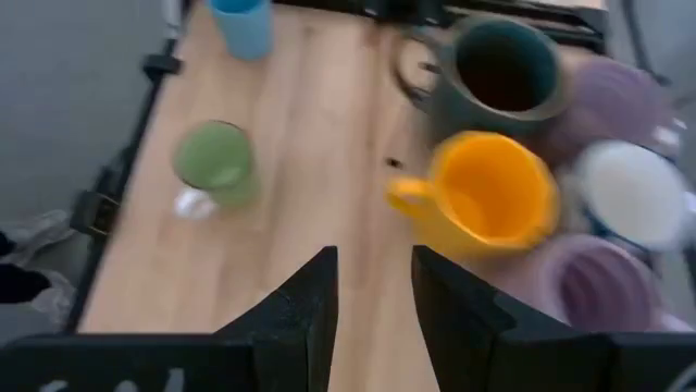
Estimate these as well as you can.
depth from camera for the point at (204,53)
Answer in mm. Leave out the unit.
575
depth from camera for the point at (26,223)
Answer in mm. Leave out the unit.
1180
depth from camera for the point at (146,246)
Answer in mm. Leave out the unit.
458
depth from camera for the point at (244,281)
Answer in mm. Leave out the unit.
451
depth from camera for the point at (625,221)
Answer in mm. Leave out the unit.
245
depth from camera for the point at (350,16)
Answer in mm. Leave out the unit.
625
